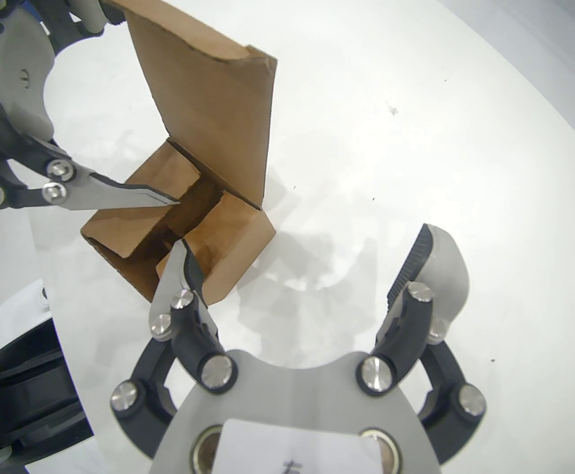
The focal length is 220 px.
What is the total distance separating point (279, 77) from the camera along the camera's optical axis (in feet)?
0.819

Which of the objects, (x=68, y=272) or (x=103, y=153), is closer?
(x=68, y=272)

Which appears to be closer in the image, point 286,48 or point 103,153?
point 103,153

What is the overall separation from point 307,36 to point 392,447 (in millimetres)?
367

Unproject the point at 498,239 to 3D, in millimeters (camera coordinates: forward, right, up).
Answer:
(197, 190, -12)

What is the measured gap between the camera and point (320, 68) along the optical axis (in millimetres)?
251

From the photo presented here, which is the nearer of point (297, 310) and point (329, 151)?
point (297, 310)

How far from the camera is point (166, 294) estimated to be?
8.2cm

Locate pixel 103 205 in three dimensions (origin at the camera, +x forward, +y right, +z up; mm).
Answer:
(95, -91, 10)

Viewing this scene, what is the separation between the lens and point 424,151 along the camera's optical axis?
0.221 m

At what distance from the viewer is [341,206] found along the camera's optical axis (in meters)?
0.209

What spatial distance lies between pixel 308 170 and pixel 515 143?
223mm

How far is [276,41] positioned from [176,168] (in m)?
0.245

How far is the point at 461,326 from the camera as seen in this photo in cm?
18.0

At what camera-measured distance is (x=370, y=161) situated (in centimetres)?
22.0

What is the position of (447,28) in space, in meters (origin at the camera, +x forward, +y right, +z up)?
(0.261, 0.197, 0.259)

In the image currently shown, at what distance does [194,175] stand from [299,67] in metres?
0.211

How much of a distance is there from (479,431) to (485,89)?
13.56 inches

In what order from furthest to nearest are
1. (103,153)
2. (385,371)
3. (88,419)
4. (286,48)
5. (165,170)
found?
(286,48) → (103,153) → (88,419) → (165,170) → (385,371)

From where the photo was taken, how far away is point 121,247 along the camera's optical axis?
116 millimetres

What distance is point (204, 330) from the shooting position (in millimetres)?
71

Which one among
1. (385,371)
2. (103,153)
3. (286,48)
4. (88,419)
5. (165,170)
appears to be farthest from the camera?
(286,48)

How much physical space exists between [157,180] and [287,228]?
0.114 m
